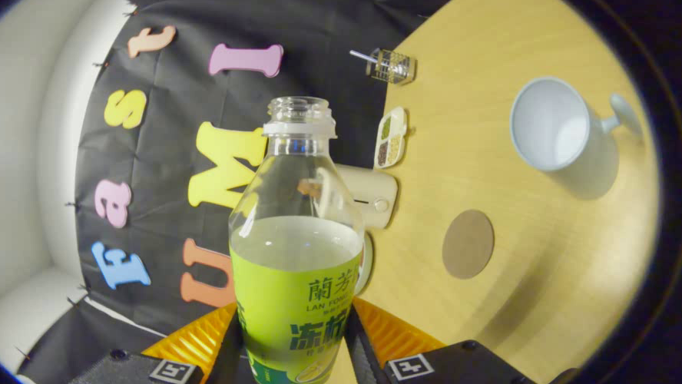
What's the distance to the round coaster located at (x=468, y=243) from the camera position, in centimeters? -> 32.1 centimeters.
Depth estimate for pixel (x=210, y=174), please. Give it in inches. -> 31.4 inches.
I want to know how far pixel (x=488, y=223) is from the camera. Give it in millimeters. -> 292 millimeters.
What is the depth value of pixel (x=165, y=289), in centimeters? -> 79.1 centimeters.
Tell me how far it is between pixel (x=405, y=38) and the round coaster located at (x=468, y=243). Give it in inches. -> 36.5 inches.
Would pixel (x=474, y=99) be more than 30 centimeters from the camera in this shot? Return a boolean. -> True
